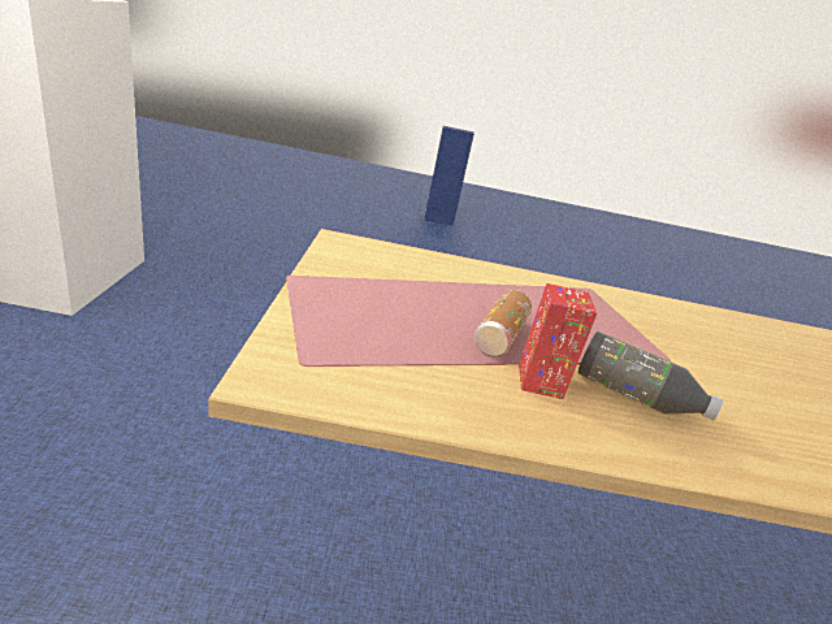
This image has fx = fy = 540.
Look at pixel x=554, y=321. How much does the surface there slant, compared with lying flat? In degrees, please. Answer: 90
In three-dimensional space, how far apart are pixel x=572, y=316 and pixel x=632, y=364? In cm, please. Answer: 12.2
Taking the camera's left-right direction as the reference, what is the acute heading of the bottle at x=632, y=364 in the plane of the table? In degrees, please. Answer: 33
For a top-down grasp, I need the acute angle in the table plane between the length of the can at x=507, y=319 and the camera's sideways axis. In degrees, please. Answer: 66
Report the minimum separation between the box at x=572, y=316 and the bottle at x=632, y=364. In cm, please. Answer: 1.9
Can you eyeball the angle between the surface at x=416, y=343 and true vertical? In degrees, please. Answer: 90
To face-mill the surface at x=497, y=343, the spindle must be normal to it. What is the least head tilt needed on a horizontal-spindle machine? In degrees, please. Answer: 0
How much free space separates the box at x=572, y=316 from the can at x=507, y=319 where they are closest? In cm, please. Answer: 1.7
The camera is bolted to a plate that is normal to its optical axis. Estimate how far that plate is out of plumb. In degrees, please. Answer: 28
